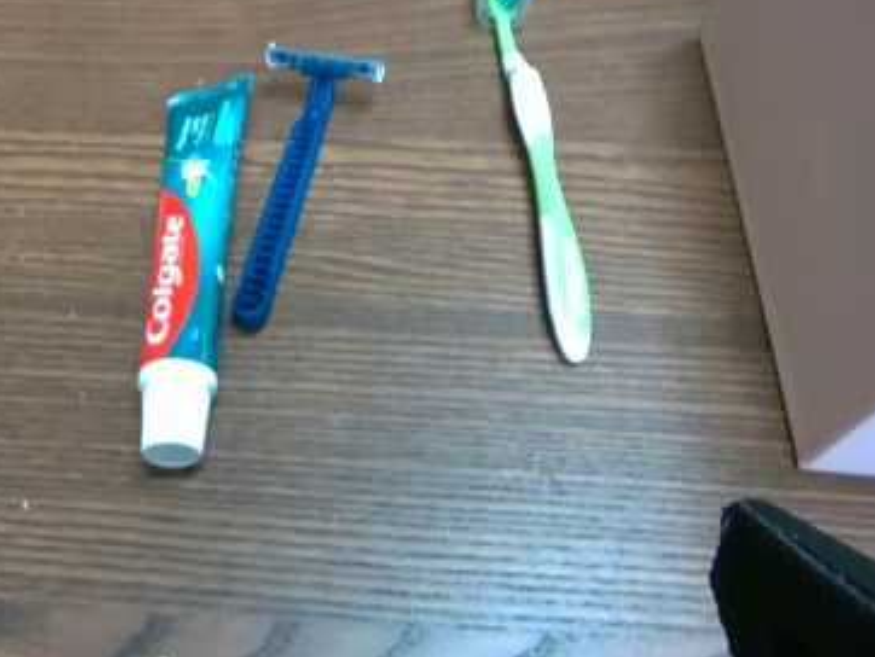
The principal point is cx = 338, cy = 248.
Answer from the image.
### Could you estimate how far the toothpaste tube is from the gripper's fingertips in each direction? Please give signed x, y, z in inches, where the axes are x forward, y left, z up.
(6.8, 1.7, 3.2)

